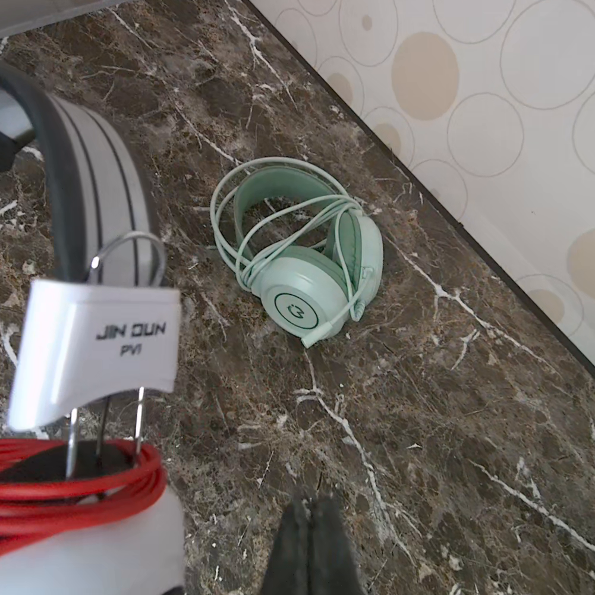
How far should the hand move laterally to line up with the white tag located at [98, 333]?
Left 5.5 cm

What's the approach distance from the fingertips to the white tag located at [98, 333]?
2.9 cm

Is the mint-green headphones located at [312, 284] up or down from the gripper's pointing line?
Down

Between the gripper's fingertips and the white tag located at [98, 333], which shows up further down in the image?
The gripper's fingertips

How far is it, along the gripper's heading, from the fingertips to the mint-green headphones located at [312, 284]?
28.2 cm

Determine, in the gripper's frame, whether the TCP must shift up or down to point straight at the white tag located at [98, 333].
Up

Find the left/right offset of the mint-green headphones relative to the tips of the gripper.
Right 0.7 cm

